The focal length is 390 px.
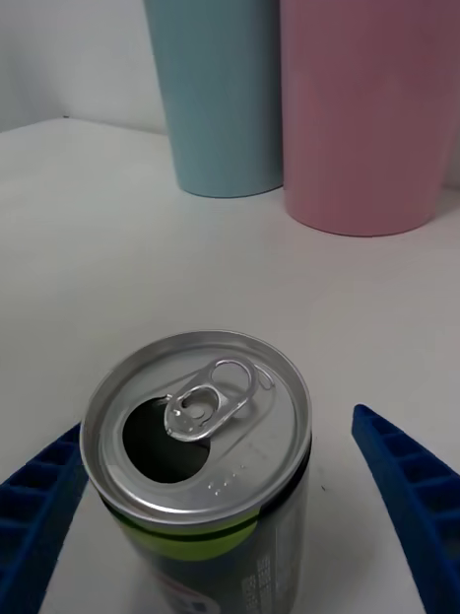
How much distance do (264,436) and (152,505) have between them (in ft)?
0.086

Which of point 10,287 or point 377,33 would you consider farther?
point 10,287

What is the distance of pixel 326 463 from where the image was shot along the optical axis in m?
0.182

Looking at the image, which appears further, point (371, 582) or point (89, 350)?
point (89, 350)

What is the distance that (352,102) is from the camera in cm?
28.8

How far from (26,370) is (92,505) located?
4.42 inches

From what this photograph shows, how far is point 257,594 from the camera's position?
99mm

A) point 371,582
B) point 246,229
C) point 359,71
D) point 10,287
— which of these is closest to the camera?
point 371,582

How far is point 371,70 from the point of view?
27.1 centimetres

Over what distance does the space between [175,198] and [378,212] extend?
232 millimetres

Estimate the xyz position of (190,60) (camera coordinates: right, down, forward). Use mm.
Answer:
(-37, -234, 366)

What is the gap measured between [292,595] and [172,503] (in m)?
0.088

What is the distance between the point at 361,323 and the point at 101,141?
2.064ft

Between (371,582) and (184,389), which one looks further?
(371,582)

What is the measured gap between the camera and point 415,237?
340 mm

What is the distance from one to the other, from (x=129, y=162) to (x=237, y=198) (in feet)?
0.772

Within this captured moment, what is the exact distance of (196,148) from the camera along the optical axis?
42.0 cm

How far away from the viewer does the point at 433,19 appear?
9.83 inches

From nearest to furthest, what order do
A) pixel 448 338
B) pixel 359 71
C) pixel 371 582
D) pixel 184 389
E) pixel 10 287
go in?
1. pixel 184 389
2. pixel 371 582
3. pixel 448 338
4. pixel 359 71
5. pixel 10 287

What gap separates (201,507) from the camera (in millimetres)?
72

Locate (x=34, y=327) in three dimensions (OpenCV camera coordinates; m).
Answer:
(-0.144, 0.015, 0.282)

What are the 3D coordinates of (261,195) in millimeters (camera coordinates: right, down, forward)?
(36, -126, 439)

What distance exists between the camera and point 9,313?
0.300 m
